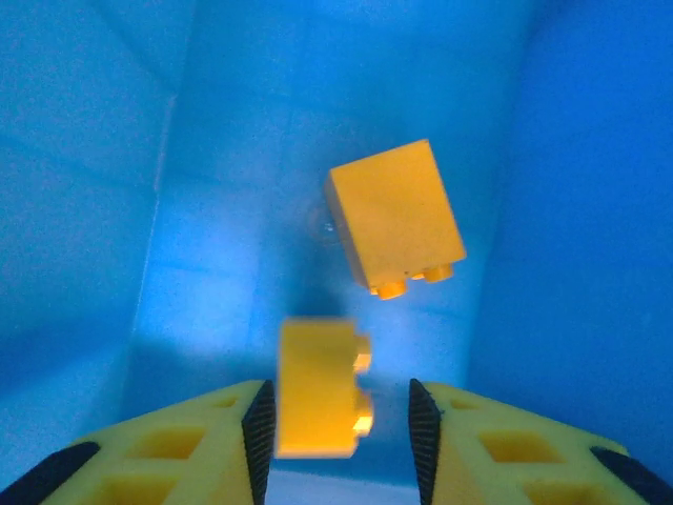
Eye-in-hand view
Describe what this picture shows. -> Two yellow-orange toy bricks with studs are in a blue container, one of them between the two fingers of a gripper.
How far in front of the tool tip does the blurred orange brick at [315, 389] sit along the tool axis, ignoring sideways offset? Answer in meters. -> 0.014
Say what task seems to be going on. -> A gripper seems to be picking up or putting down a toy brick.
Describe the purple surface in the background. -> It's blue, not purple.
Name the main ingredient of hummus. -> Chickpeas.
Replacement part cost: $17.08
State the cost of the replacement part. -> The replacement part costs $17.08.
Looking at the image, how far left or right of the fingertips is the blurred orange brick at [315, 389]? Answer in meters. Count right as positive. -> -0.007
